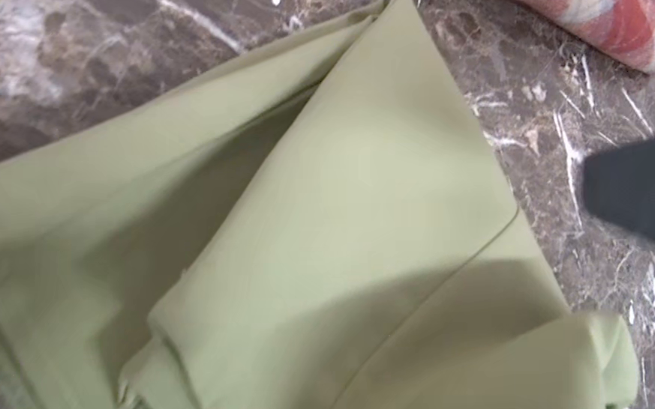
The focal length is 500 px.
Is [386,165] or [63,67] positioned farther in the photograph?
[386,165]

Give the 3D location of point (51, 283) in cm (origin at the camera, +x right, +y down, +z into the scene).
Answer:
(-7.5, 2.0, 13.0)

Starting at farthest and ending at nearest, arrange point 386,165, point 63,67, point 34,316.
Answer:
1. point 386,165
2. point 63,67
3. point 34,316

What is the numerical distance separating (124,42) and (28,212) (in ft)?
0.23

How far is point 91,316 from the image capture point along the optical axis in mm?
138

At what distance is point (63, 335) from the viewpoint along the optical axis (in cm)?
13.2

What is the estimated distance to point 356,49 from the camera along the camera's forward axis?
0.683ft

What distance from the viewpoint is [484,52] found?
30.6 cm

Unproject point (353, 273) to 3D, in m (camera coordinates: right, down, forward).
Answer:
(0.008, 0.023, 0.187)

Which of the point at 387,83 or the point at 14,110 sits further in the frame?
the point at 387,83

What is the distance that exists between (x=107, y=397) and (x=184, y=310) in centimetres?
3.2

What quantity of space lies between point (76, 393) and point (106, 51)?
100mm

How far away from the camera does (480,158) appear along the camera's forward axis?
24.3 cm

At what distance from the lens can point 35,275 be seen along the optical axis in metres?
0.13

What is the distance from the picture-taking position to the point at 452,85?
9.60 inches

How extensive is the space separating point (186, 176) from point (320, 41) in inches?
3.32

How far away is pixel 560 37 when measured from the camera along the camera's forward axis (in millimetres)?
371

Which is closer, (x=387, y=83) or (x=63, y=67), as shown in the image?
(x=63, y=67)

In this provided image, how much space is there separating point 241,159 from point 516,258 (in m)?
0.14

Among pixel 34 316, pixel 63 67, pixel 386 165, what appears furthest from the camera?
pixel 386 165

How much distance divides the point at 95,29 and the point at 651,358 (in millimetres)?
381

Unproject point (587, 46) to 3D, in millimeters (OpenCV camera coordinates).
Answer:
(190, -111, 395)

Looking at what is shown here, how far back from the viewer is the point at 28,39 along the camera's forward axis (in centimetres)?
14.5
